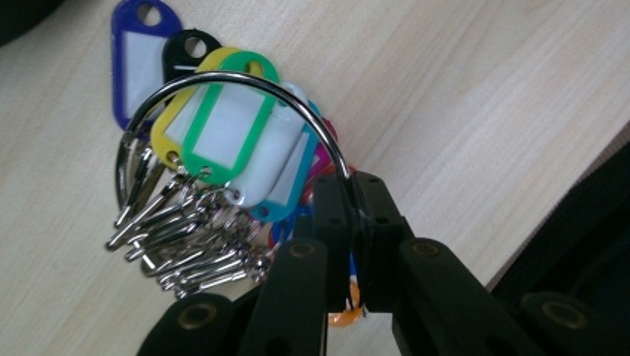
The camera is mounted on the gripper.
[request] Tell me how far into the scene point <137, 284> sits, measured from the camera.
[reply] 131 millimetres
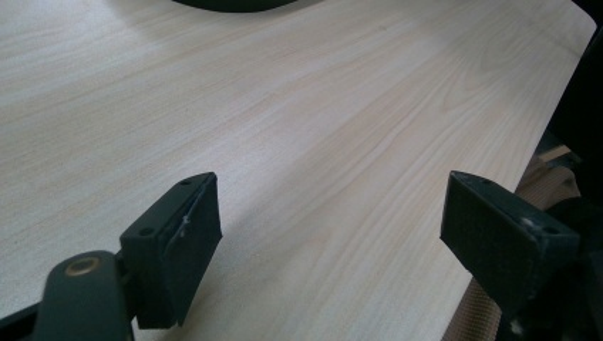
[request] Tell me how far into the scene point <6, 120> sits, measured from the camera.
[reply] 123 millimetres
